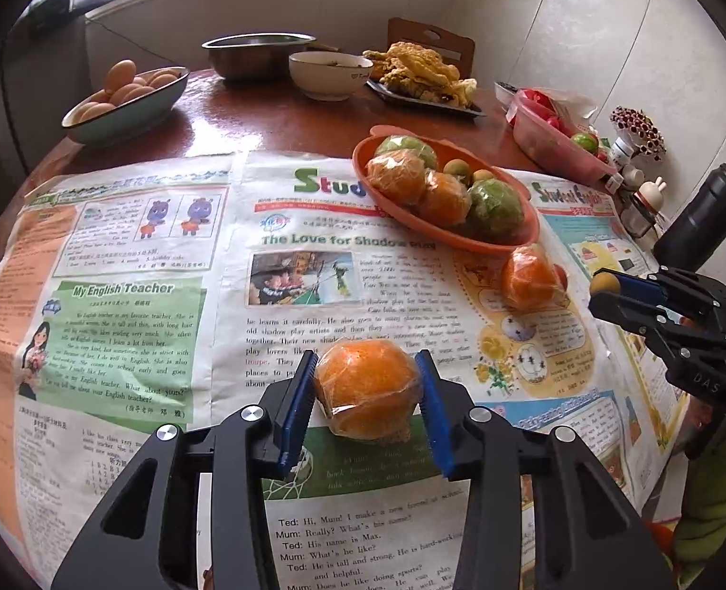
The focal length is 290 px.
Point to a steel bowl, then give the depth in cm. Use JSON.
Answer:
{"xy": [258, 53], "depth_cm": 28.6}

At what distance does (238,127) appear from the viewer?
0.829 feet

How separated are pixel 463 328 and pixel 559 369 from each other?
80 mm

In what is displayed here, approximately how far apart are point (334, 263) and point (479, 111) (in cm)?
43.1

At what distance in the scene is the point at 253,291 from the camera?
0.492 ft

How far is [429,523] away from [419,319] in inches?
4.30

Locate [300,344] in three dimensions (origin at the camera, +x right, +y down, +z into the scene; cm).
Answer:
(-3.1, 2.4, 14.0)

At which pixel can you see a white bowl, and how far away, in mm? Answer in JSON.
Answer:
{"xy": [330, 74], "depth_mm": 276}

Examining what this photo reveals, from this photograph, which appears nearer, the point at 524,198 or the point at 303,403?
the point at 303,403

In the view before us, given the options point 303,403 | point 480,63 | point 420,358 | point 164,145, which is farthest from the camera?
point 480,63

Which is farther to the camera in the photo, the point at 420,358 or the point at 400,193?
the point at 400,193

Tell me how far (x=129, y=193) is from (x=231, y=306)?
0.150 meters

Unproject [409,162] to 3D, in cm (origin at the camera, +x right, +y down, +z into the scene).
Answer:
(2.9, -8.2, 16.7)

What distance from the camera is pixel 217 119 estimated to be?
0.260m

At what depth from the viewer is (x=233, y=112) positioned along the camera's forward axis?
27.5 centimetres

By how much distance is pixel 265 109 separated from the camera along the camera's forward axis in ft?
0.943

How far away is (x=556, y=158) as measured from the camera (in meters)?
0.320

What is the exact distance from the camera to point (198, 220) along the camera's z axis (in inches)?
6.68

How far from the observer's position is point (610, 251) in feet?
0.895
